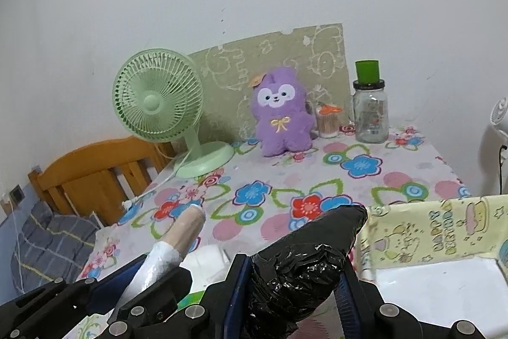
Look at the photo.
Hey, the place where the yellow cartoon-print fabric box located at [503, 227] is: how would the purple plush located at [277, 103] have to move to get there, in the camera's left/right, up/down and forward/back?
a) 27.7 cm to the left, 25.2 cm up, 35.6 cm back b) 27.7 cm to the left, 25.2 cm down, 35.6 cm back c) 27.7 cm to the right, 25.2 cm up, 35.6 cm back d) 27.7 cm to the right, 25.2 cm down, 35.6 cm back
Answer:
d
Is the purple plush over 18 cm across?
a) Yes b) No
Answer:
b
